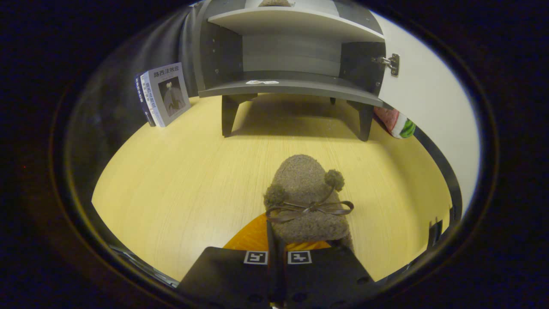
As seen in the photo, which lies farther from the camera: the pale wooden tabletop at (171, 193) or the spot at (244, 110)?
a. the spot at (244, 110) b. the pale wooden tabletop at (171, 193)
a
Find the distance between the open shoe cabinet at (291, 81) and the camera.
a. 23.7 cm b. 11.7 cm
a
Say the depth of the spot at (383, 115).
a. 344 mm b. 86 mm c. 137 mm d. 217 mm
a
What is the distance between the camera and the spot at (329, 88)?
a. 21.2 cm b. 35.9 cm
a
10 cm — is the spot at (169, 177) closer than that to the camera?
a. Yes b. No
b
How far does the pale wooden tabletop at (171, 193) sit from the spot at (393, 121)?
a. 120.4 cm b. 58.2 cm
b
